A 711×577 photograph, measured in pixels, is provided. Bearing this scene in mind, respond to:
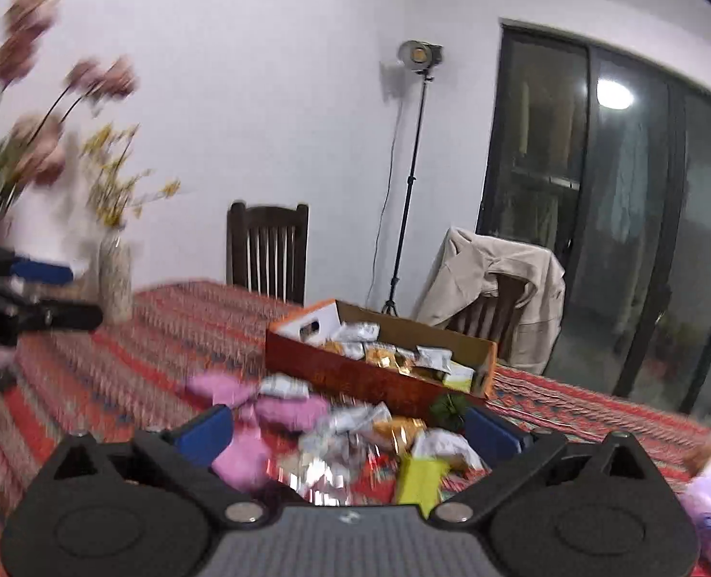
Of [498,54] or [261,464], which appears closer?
[261,464]

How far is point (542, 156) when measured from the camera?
178.6 cm

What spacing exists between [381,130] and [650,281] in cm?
175.3

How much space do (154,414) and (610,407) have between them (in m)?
0.772

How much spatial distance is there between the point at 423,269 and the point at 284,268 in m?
0.922

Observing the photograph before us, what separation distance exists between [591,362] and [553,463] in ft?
7.404

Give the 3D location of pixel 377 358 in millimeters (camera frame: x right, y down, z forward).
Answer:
(38, 120, 607)

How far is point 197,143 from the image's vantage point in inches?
33.39

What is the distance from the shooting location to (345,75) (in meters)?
1.411

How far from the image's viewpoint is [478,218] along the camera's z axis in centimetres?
188.1

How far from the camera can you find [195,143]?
2.772 ft

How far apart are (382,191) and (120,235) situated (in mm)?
1528

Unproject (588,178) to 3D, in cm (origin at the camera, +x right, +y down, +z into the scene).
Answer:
(131.3, -66.1, 164.5)

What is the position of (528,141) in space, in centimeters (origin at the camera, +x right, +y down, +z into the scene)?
(100.5, -88.6, 180.1)

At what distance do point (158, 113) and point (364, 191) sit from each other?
119.7 centimetres

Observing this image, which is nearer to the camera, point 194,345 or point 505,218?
point 194,345

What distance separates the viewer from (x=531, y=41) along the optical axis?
1.608 metres

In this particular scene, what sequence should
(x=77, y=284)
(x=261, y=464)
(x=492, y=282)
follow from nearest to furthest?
(x=261, y=464), (x=77, y=284), (x=492, y=282)

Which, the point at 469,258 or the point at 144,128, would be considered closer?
the point at 144,128

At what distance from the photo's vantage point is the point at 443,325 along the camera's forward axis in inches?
53.23

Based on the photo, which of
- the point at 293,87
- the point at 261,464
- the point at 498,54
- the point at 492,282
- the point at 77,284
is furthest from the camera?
the point at 498,54

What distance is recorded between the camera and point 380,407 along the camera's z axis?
0.443 metres

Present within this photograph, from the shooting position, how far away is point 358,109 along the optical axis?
5.156 feet
